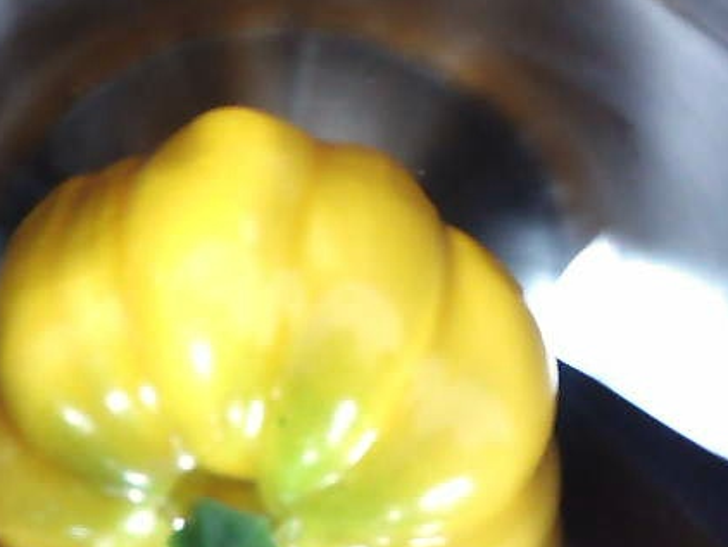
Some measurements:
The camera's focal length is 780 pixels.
Looking at the wrist feed, should the fingers be moved up or down to point at the yellow-orange pumpkin @ column 238, row 285?
up

Where is the yellow-orange pumpkin @ column 238, row 285 left-right relative to the gripper fingers, and how far?
left by 0.2 centimetres

How far off is the yellow-orange pumpkin @ column 238, row 285 from whoever took this picture?
about 7.2 centimetres

